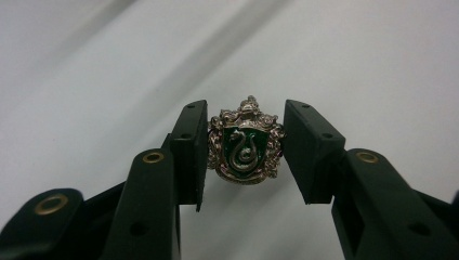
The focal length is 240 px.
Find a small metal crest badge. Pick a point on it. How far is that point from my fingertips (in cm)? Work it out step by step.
Where the fingertips would meet: at (239, 119), depth ≈ 10.8 cm
Small metal crest badge: at (246, 132), depth ≈ 10.0 cm
Ahead = object depth - fingertip depth = 10.0 - 10.8 = -0.8 cm
Right of the fingertips ≈ 0.2 cm
Down from the fingertips ≈ 0.6 cm
Straight-line distance = sqrt(ahead^2 + right^2 + down^2) = sqrt((-0.8)^2 + 0.2^2 + 0.6^2) = 1.0 cm
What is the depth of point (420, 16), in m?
0.147
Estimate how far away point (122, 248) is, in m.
0.046
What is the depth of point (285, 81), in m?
0.140
